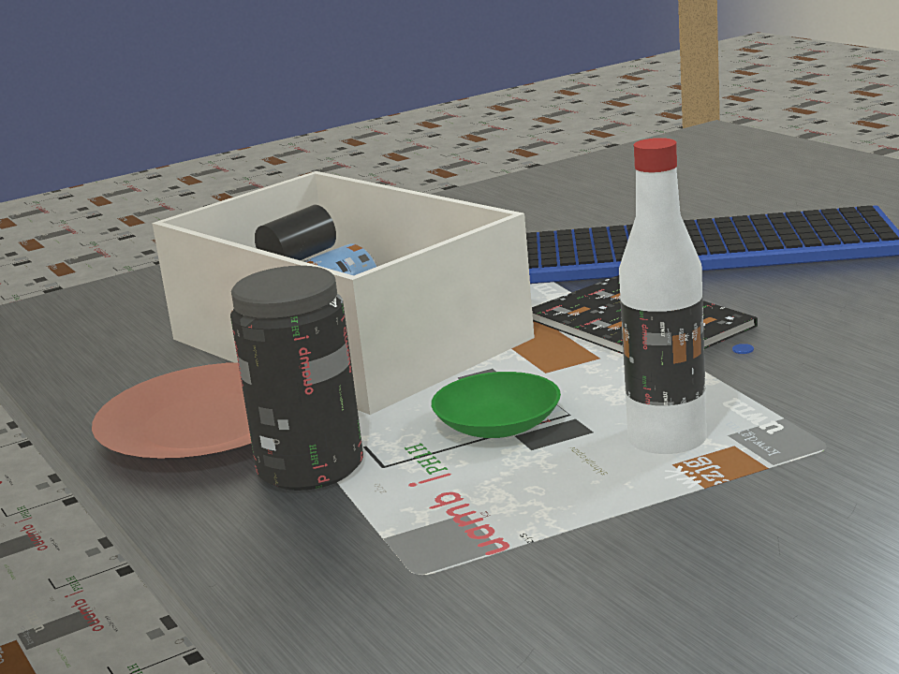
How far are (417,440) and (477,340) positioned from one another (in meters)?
0.155

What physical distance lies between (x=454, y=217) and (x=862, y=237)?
1.392ft

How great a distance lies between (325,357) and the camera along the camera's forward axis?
100.3 centimetres

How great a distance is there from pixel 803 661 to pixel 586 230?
2.544ft

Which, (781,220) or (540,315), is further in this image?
(781,220)

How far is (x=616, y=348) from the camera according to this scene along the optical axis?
122.7 centimetres

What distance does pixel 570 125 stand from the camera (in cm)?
572.1

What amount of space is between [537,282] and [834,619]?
642 millimetres

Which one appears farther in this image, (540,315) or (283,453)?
(540,315)

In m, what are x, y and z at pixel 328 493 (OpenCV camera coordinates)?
(-0.090, 0.117, 1.031)

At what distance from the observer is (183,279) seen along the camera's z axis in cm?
130.9

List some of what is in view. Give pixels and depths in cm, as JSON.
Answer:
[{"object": "bottle", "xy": [662, 313], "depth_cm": 99.4}, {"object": "jar", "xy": [297, 376], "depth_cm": 99.8}]

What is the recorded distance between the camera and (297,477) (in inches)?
40.49

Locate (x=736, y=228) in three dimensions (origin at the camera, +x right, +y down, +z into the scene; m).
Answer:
(0.304, -0.115, 1.467)

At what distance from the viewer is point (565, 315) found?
1293 mm

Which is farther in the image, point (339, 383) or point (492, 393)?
point (492, 393)

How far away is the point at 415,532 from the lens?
3.164 feet

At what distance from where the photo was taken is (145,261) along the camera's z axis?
455.1 centimetres
